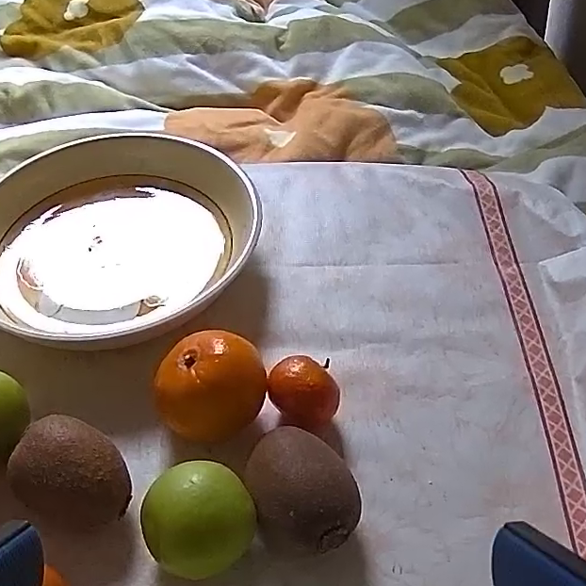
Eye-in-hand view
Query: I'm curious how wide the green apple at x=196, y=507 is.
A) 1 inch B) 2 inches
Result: B)
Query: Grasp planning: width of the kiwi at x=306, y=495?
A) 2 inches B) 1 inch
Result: A)
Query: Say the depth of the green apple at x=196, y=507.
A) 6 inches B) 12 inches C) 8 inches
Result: B)
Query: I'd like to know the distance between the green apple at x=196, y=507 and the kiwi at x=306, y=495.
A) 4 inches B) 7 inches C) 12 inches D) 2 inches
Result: D)
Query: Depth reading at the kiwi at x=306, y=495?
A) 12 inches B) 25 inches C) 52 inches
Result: A)
